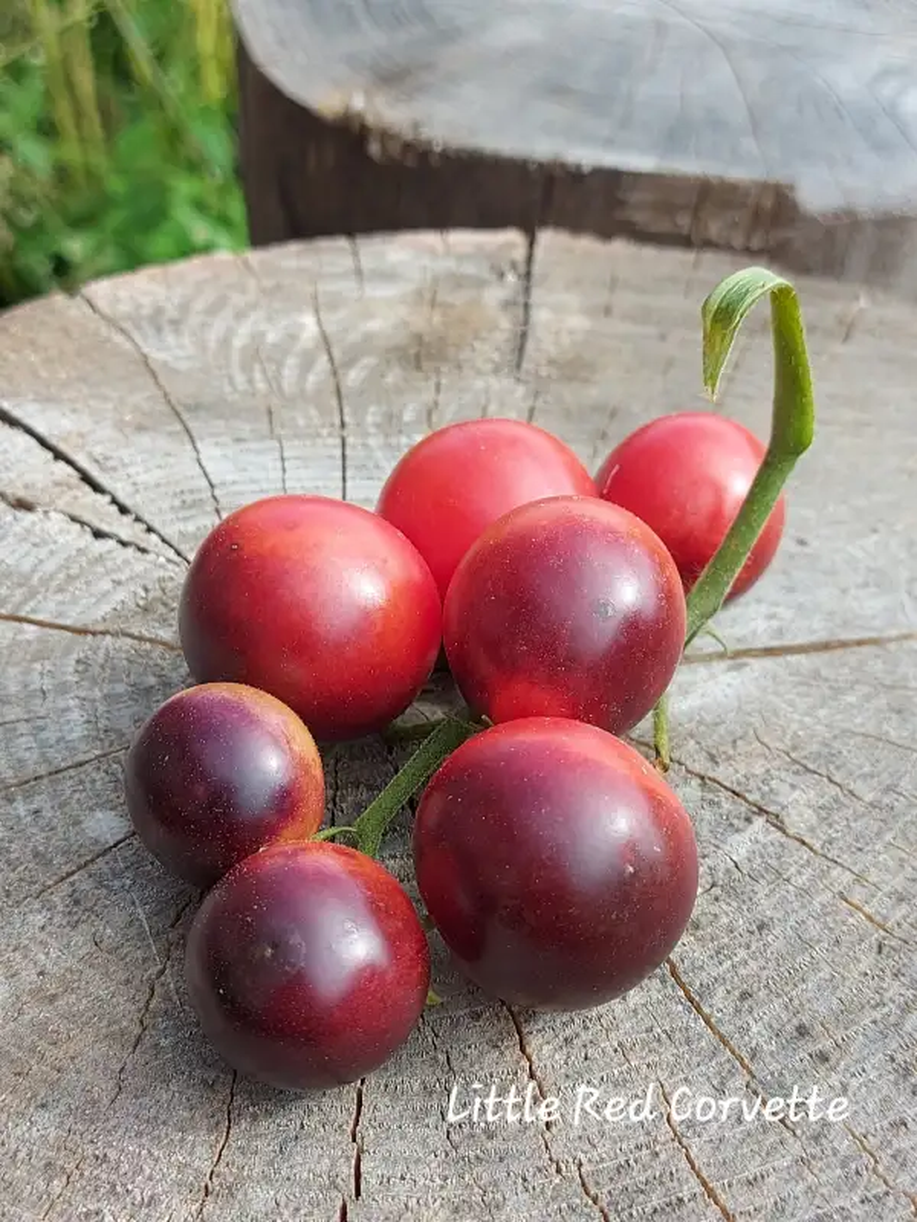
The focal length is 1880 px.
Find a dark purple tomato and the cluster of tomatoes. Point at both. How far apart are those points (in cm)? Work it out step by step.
Dark purple tomato: pixel (555, 862), depth ~ 21.6 cm
Cluster of tomatoes: pixel (502, 802), depth ~ 21.9 cm
Difference across the image ~ 0.9 cm
Depth difference = 21.9 - 21.6 = 0.3 cm
Total distance = sqrt(difference across the image**2 + depth difference**2) = sqrt(0.9**2 + 0.3**2) = 0.9 cm
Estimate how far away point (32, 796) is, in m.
0.26
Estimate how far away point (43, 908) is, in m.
0.24
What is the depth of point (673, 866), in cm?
22.2
